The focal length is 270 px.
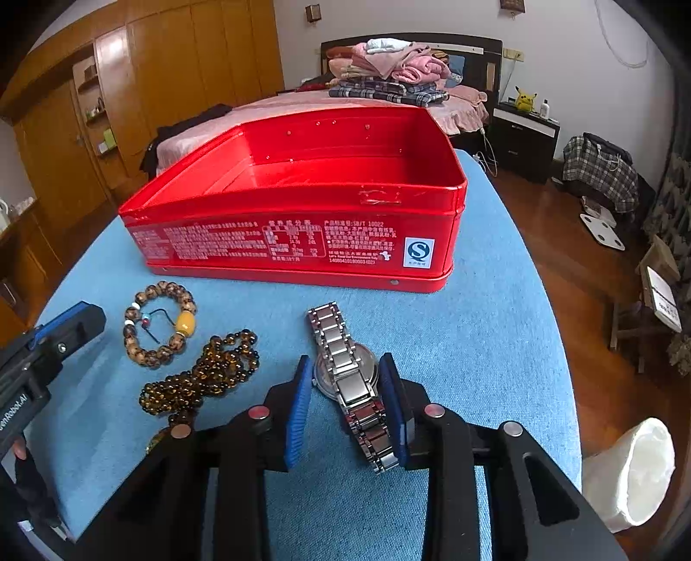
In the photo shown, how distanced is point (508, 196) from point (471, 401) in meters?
1.542

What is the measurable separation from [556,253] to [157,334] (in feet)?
4.312

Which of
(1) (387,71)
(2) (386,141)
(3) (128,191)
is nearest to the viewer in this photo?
(2) (386,141)

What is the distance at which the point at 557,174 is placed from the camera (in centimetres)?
134.5

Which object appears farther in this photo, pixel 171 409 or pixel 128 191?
pixel 128 191

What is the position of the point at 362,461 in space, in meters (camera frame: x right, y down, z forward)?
(0.007, 0.069, 0.094)

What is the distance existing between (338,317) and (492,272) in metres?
0.108

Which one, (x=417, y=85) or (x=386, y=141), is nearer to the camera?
(x=386, y=141)

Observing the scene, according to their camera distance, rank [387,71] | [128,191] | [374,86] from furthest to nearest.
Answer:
[128,191] > [374,86] > [387,71]

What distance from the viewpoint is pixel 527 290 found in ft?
0.475

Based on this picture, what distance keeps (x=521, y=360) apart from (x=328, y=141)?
308 mm

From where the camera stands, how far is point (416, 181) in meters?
0.243

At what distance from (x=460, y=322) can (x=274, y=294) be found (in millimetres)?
111

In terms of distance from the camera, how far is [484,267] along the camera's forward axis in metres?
0.161

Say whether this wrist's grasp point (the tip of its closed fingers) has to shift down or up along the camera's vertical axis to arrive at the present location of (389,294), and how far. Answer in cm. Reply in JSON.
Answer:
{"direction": "up", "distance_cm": 3.6}

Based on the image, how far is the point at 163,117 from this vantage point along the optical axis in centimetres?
187.6

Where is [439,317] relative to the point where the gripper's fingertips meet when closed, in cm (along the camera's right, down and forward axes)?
(5.0, -2.4, 0.9)

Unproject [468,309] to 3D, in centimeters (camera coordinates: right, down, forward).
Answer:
(7.0, 0.8, 14.0)

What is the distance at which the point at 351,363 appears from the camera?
114 mm

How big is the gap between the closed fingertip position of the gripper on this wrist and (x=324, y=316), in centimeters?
2.9

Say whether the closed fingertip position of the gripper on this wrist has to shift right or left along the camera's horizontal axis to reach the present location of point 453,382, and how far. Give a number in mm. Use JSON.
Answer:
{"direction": "right", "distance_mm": 50}

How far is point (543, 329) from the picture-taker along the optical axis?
0.408ft

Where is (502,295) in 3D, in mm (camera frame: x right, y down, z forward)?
(97, 1, 144)

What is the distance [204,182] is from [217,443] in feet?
0.896

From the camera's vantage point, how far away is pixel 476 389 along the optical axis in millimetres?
109

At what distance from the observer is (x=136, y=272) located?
0.196 meters
